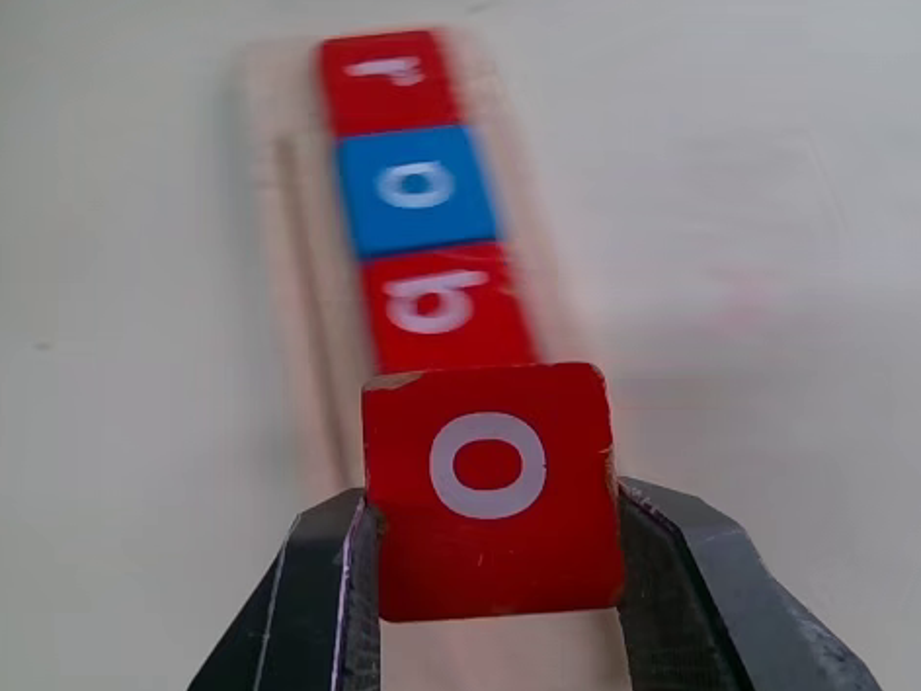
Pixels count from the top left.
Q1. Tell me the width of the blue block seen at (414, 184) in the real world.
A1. 0.031 m or so.

